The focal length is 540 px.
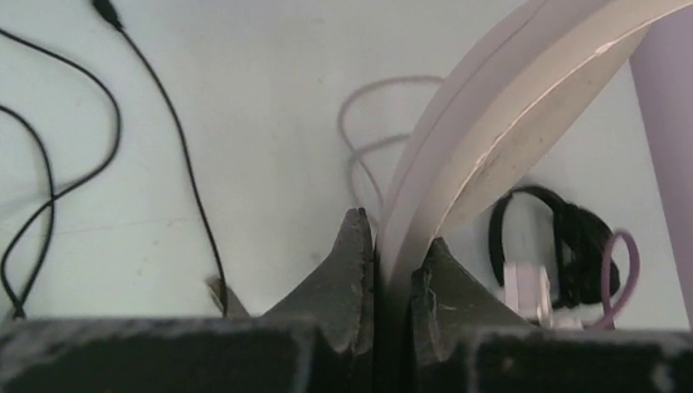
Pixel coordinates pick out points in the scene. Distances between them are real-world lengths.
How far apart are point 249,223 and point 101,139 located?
144 mm

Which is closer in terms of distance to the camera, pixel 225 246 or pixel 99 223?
pixel 99 223

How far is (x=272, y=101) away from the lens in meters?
0.553

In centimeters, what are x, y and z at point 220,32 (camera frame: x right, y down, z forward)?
(-12.4, -16.4, 54.2)

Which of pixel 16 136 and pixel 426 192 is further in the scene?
pixel 16 136

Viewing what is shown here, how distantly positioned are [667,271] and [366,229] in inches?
32.92

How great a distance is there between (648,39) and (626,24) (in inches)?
37.30

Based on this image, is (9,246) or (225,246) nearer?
(9,246)

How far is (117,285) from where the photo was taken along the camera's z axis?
1.513 feet

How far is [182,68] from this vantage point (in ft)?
1.700

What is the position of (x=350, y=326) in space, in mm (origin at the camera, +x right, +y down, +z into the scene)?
(1, 17, 75)

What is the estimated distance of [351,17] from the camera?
24.34 inches

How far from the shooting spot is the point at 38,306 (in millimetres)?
435

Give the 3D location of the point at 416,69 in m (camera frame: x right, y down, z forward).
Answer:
(0.086, -0.154, 0.646)

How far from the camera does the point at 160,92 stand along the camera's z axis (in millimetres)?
504

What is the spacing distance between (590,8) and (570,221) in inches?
24.95

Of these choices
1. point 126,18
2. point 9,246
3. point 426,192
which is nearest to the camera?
point 426,192

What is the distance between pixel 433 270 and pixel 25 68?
0.469 m

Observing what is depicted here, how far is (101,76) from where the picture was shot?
485 millimetres

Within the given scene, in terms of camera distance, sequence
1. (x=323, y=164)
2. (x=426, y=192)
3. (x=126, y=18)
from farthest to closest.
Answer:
(x=323, y=164), (x=126, y=18), (x=426, y=192)

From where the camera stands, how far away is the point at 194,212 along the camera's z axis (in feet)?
1.634

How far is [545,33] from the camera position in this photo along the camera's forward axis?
9.0 centimetres

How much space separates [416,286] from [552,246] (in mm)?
651
